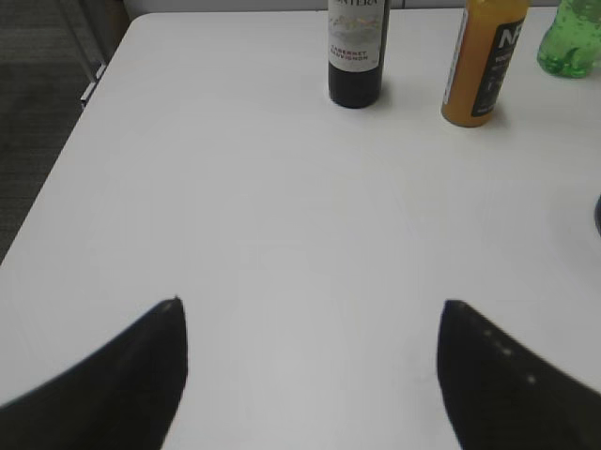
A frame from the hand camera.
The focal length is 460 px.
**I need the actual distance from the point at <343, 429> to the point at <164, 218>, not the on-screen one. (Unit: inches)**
10 inches

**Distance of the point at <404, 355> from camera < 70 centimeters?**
Yes

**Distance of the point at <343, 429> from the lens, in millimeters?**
317 millimeters

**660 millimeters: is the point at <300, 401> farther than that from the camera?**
No

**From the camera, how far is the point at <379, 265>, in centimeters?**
40 centimeters

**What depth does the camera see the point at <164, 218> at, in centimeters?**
45 centimeters

